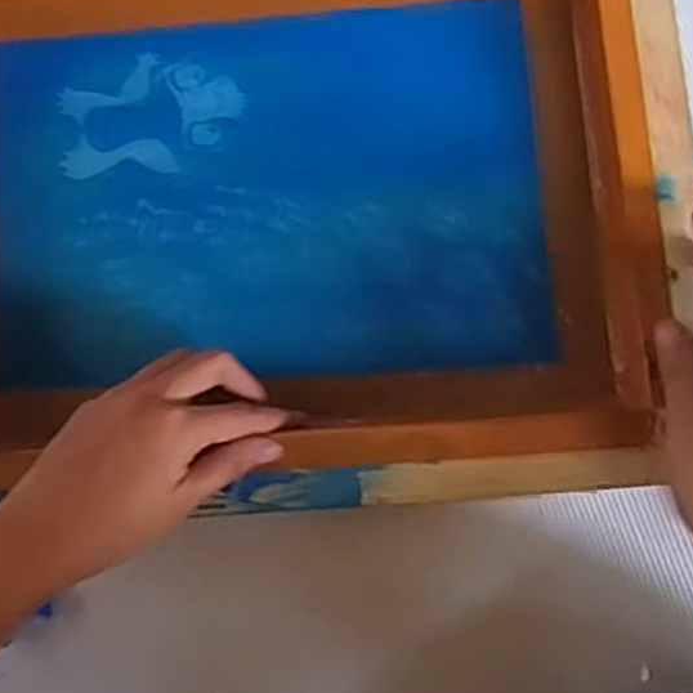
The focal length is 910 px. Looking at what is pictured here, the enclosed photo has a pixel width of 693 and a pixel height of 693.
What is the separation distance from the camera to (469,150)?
0.472 meters

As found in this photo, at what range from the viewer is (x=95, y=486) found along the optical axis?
368 mm

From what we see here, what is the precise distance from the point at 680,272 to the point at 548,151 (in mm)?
98

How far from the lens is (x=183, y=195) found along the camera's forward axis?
1.527ft

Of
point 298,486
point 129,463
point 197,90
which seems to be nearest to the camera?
point 129,463

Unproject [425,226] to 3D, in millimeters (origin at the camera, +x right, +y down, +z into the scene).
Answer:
(39, -62, 469)

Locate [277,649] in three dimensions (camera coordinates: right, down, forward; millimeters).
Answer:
(-36, 147, 459)

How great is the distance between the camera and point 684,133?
0.441 metres

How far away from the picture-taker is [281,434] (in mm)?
425

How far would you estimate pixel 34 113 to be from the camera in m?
0.457

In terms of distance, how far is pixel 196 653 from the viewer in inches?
18.21

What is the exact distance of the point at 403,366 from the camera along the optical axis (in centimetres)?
46.1

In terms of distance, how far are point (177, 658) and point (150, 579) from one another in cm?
4.1

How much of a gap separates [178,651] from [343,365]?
16.6 centimetres

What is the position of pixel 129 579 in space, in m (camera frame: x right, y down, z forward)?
(-0.114, 0.120, 0.472)

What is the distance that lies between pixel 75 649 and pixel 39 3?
33.5cm

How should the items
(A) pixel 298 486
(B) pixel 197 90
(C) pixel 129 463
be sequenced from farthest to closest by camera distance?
(B) pixel 197 90 > (A) pixel 298 486 > (C) pixel 129 463

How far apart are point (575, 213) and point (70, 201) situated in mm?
262

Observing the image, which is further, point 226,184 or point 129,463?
point 226,184

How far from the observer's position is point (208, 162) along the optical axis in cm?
46.8

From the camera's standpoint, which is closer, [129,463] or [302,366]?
[129,463]

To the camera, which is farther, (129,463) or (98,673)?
(98,673)

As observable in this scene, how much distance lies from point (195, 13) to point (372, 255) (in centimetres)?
15.9
